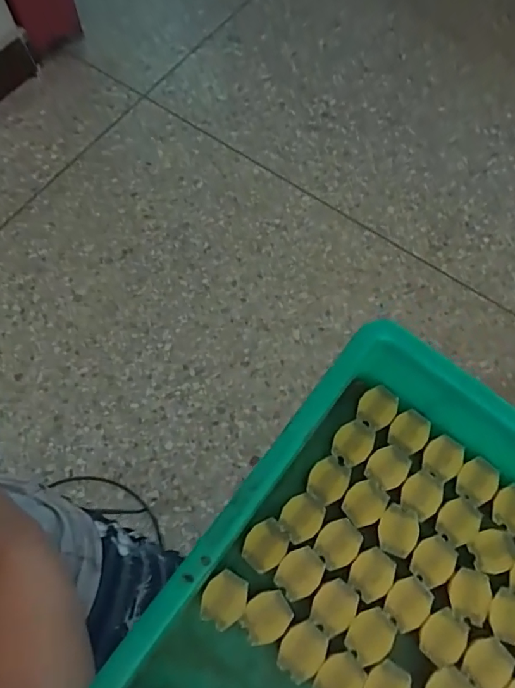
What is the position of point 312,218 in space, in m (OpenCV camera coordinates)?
(0.154, -0.351, 1.295)

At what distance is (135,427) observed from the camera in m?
1.086

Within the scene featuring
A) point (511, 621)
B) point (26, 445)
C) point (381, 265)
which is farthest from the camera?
point (381, 265)

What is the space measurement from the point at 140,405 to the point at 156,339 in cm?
16.8

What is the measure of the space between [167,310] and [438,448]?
95.5 centimetres

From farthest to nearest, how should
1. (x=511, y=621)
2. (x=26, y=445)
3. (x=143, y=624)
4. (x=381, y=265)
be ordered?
(x=381, y=265) → (x=26, y=445) → (x=511, y=621) → (x=143, y=624)

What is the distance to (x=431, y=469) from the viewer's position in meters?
0.315

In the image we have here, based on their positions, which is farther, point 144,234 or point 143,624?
point 144,234

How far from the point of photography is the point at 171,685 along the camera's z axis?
0.922 feet

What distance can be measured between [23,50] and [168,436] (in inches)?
51.95

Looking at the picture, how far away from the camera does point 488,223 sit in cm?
130.9

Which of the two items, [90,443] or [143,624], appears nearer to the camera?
[143,624]

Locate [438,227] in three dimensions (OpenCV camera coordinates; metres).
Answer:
(0.510, -0.327, 1.298)

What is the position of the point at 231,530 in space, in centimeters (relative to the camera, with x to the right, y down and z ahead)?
(-1.4, 9.8, 24.3)

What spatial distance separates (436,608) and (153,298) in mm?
1036

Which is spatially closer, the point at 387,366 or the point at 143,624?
the point at 143,624

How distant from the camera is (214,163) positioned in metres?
1.455

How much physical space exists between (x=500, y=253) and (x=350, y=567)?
4.029 feet

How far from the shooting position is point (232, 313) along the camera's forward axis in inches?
47.49

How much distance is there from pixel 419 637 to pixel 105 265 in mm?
1155

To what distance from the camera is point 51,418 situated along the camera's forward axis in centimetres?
107.8

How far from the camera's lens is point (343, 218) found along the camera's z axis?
1.306 metres

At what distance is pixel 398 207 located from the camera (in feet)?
4.290
